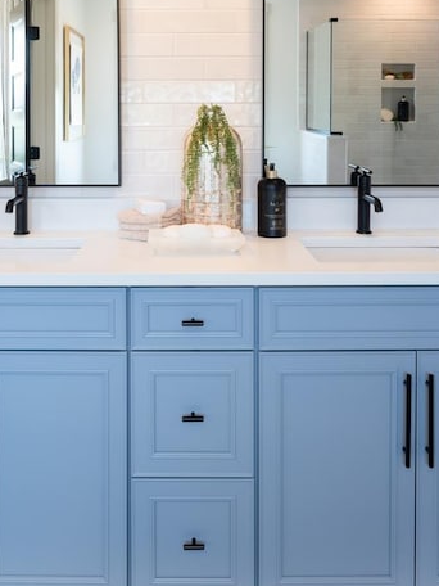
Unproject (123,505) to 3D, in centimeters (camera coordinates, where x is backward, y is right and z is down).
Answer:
(-237, -24, 54)

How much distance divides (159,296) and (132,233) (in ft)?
1.99

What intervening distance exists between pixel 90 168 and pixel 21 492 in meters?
1.14

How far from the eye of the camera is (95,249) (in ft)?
8.75

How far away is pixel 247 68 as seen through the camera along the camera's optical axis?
3020 mm

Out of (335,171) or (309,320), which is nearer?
(309,320)

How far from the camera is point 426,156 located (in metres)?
3.07

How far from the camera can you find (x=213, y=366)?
234 cm

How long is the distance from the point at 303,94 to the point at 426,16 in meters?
0.47

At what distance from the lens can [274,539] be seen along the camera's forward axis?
94.1 inches

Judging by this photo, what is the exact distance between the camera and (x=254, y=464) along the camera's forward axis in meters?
2.38

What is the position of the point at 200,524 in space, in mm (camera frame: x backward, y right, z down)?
(-2384, -48, 586)

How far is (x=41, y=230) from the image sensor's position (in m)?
3.07

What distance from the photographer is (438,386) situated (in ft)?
7.77

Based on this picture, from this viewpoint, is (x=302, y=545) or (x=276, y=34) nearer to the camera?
(x=302, y=545)

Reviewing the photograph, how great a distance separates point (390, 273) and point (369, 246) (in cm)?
65

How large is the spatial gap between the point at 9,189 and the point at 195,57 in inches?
29.6

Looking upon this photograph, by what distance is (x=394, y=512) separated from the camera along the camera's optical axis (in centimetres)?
239

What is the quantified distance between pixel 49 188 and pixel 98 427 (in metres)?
1.02

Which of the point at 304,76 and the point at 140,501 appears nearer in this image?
the point at 140,501

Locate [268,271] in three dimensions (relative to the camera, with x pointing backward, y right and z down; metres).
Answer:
(-2.30, 0.12, -0.05)
